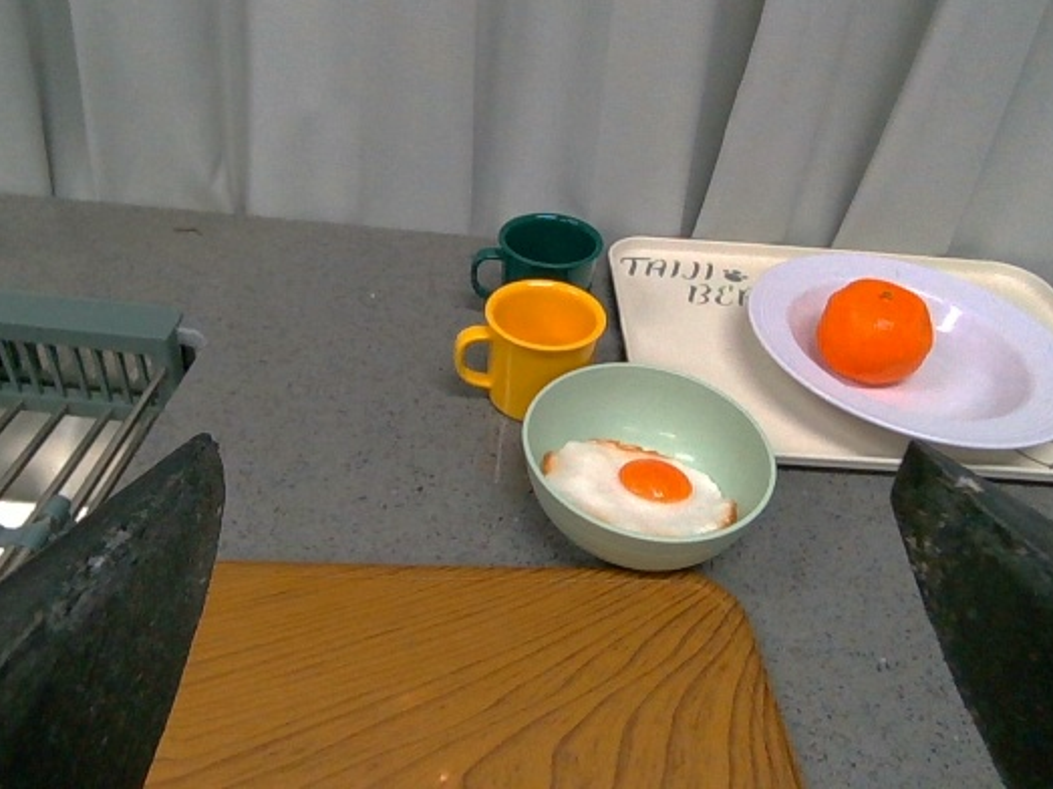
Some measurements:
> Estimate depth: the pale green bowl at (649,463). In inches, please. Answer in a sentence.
The range from the camera to the pale green bowl at (649,463) is 18.3in.
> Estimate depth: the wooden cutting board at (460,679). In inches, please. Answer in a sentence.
The range from the camera to the wooden cutting board at (460,679) is 14.2in.
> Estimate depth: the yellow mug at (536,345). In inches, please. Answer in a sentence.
The range from the camera to the yellow mug at (536,345) is 19.3in.
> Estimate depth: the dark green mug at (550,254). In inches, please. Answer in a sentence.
The range from the camera to the dark green mug at (550,254) is 24.3in.
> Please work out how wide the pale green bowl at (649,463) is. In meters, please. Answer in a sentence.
The real width of the pale green bowl at (649,463) is roughly 0.136m.
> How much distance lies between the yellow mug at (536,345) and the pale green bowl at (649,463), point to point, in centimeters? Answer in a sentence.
Taking depth into account, the yellow mug at (536,345) and the pale green bowl at (649,463) are 9.6cm apart.
